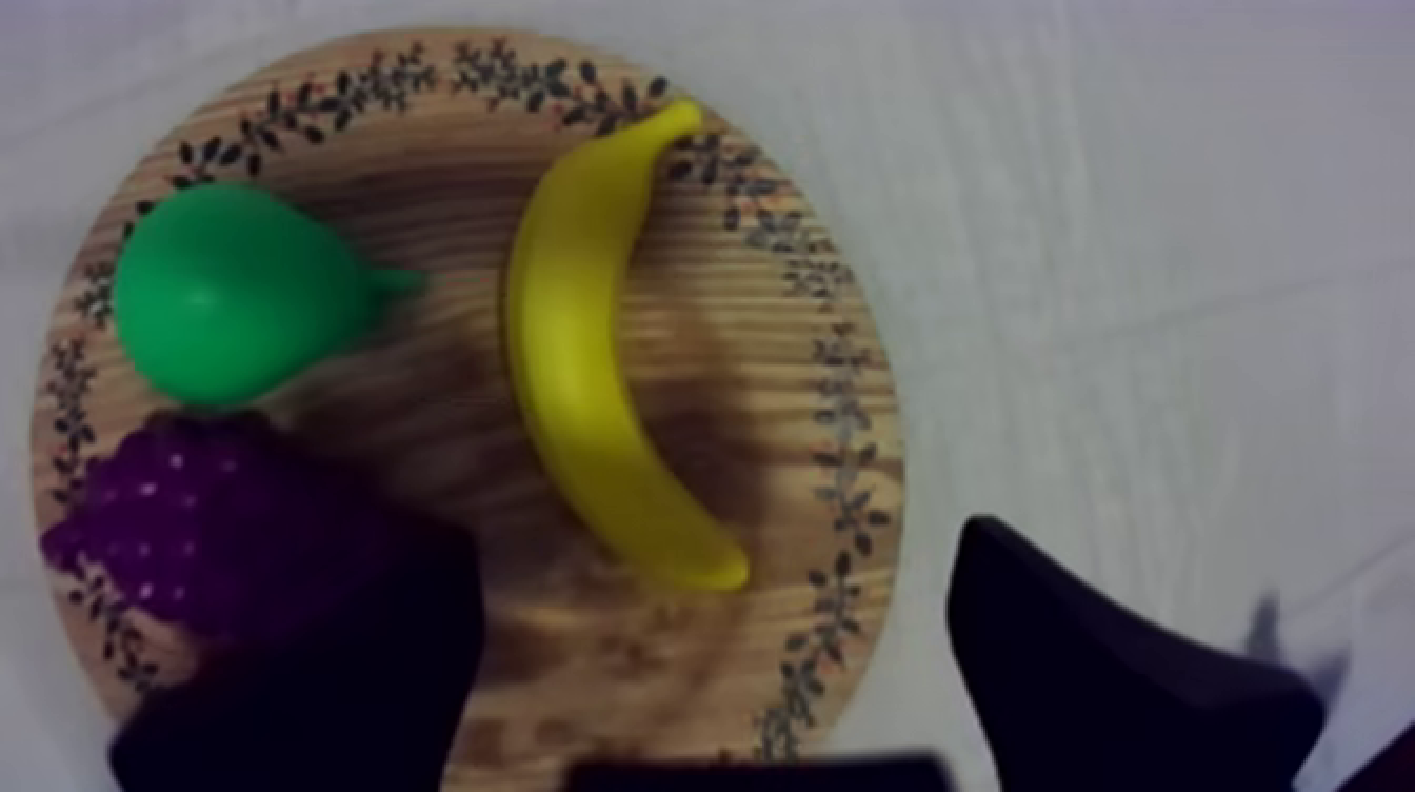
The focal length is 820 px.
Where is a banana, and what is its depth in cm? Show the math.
Position in the image: (636, 504)
Edge pixels: (595, 139), (639, 567)
Apparent size = √((639 - 595)² + (567 - 139)²) = 430 px
True size ≈ 13.7 cm
Depth = focal length · true size / apparent size = 820 · 13.7 / 430 = 26.1 cm
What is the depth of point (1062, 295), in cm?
31.3
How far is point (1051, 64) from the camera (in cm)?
31.1
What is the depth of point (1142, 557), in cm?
32.5
